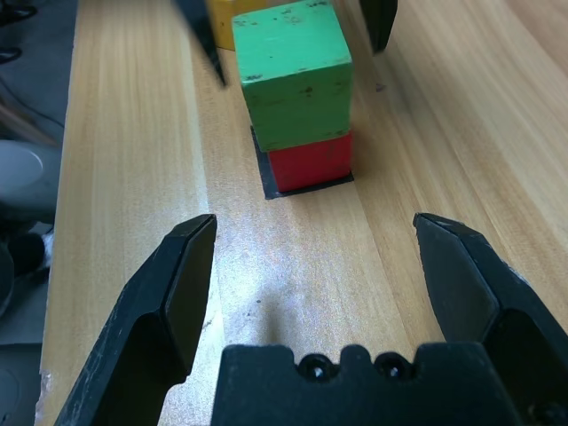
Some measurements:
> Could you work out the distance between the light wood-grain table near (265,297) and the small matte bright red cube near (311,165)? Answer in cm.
6.9
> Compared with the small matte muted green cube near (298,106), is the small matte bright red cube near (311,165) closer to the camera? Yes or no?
No.
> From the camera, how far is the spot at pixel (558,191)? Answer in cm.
17.1
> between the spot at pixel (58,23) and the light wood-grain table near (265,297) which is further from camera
spot at pixel (58,23)
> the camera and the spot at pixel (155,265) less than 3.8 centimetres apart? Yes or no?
No.
